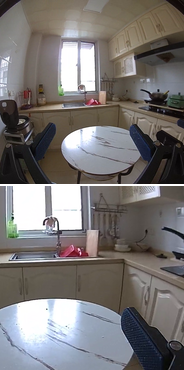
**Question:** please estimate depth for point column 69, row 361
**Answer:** 0.44 m

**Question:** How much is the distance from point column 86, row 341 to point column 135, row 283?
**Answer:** 0.90 m

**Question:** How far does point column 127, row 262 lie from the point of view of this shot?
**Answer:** 1.44 m

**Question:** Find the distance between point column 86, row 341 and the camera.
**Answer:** 0.54 m

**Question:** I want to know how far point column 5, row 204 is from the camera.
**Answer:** 1.49 m

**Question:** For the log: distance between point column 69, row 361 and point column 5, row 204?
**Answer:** 1.65 m

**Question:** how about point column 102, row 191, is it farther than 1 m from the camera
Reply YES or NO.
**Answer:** YES

